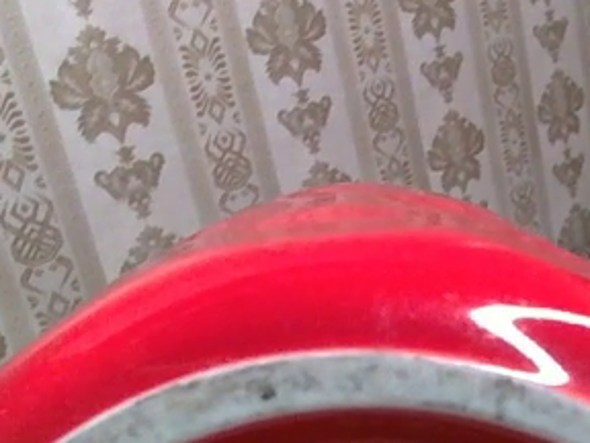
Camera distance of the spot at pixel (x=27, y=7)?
481 millimetres.
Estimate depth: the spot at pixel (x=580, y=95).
761 millimetres.
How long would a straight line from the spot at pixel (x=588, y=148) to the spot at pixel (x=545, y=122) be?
73 millimetres.
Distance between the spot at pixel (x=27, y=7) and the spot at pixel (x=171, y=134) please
119 millimetres.
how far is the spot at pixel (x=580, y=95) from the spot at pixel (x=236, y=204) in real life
387 millimetres.
